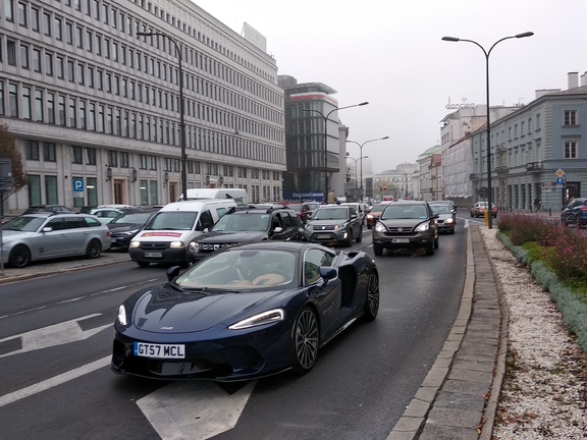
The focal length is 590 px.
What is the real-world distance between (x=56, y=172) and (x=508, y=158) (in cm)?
5387

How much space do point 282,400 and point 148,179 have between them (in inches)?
2399

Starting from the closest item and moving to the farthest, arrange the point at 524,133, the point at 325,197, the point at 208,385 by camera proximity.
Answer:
the point at 208,385 → the point at 325,197 → the point at 524,133

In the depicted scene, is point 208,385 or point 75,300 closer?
point 208,385

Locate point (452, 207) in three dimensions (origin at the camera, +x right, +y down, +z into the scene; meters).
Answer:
(8.71, -0.69, 31.93)

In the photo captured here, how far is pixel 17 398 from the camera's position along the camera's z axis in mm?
5294

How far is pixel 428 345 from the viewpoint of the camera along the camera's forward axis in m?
7.01

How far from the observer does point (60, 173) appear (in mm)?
50672

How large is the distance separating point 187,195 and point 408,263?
15704mm

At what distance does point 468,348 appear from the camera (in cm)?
646

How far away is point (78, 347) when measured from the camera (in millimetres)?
7215

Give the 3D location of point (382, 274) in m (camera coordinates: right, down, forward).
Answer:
(2.11, 1.29, 13.90)

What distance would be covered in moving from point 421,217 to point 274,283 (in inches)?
517

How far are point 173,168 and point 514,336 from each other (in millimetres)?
64826

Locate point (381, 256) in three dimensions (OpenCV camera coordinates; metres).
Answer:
(2.76, 1.13, 18.34)

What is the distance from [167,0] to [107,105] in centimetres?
1758

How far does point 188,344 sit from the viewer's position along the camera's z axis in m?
5.03

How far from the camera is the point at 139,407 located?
16.3ft

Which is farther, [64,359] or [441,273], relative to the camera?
[441,273]

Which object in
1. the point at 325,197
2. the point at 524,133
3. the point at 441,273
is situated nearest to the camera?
the point at 441,273

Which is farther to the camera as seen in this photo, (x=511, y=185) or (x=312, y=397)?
(x=511, y=185)

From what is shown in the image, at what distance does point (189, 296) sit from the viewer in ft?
19.5

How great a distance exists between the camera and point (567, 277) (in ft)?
27.7
